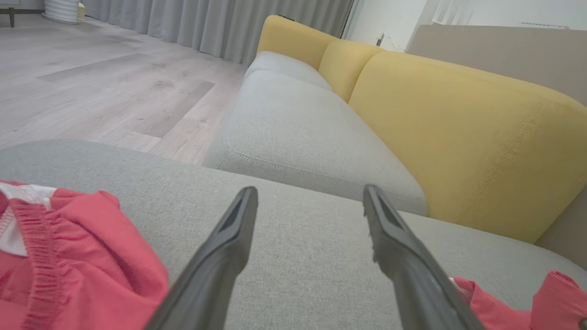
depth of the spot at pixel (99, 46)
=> 218.4 cm
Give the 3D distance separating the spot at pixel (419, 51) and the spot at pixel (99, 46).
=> 240.0 cm
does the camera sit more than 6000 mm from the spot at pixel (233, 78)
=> no
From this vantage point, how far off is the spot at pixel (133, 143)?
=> 109.1 cm
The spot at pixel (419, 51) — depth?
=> 158.3 cm
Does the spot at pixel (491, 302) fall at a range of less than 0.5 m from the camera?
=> yes
